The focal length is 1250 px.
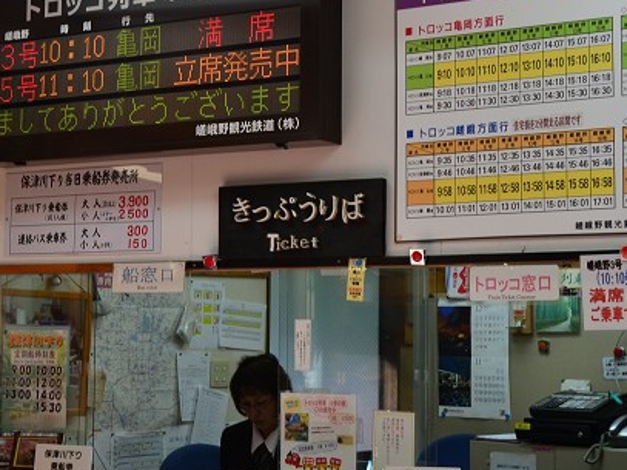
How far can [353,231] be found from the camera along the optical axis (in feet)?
13.6

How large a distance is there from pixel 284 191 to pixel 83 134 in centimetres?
79

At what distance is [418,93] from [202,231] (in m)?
0.96

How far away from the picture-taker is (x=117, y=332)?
4.87 metres

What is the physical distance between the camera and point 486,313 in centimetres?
593

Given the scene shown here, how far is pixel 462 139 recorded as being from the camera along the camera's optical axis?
13.1 feet

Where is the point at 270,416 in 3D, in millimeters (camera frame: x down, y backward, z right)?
(658, -4539, -156)

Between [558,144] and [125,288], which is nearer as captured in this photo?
[558,144]

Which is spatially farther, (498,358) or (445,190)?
(498,358)

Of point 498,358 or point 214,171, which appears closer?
point 214,171

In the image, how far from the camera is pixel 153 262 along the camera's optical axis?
4579mm

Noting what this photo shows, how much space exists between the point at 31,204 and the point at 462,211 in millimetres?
1824

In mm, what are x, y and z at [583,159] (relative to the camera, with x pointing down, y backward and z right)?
(-228, -3787, 814)

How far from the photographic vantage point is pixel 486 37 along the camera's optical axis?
13.1 feet

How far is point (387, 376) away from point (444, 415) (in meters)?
1.61

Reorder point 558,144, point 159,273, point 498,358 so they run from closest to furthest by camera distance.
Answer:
point 558,144 → point 159,273 → point 498,358

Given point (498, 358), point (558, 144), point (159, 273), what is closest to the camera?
point (558, 144)

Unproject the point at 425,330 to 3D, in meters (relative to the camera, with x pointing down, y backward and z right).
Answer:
(0.31, -4.12, 0.37)

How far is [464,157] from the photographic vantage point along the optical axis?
398 cm

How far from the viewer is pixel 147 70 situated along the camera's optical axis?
4.39 meters

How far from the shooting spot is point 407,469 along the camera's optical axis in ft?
13.0

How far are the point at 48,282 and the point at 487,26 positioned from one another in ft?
6.84

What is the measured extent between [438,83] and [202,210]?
1003 mm
